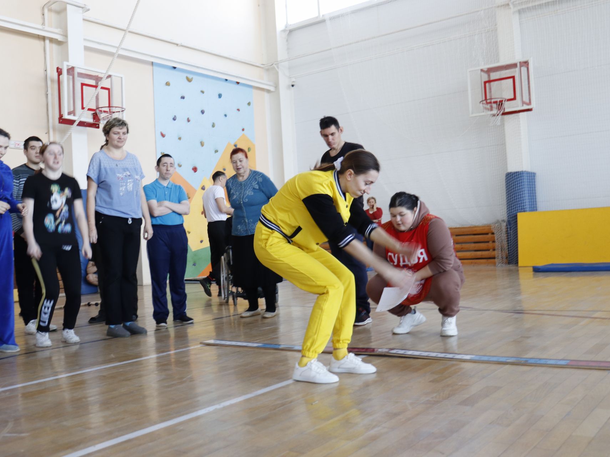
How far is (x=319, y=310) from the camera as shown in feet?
8.08

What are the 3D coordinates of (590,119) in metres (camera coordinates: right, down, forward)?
(4.41, -1.69, 9.08)

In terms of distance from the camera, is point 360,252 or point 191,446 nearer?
point 191,446

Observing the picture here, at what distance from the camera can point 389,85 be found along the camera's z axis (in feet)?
33.1

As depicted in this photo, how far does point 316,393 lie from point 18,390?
4.42 ft

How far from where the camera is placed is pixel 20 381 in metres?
2.73

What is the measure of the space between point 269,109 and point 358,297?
8467mm

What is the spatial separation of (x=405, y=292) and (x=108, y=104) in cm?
671

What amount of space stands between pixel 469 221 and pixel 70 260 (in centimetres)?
755

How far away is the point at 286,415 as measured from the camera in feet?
6.68

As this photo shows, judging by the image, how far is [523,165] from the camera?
30.9 ft

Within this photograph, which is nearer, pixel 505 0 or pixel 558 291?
pixel 558 291

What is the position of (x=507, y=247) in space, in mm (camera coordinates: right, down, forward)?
(3262, 308, 9424)

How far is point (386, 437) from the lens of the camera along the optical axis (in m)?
1.77

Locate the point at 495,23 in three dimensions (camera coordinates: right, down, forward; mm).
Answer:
(3107, -3351, 9561)

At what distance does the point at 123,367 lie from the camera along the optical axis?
2.96 m

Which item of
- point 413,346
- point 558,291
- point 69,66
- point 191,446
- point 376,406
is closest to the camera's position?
point 191,446

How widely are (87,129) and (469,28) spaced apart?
20.7 feet

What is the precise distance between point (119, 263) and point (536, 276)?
210 inches

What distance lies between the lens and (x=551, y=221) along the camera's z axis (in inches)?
351

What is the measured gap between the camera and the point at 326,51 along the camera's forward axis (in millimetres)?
11224

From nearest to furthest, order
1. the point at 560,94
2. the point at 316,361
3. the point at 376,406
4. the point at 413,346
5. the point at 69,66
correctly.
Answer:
the point at 376,406, the point at 316,361, the point at 413,346, the point at 69,66, the point at 560,94

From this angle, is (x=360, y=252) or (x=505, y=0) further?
(x=505, y=0)
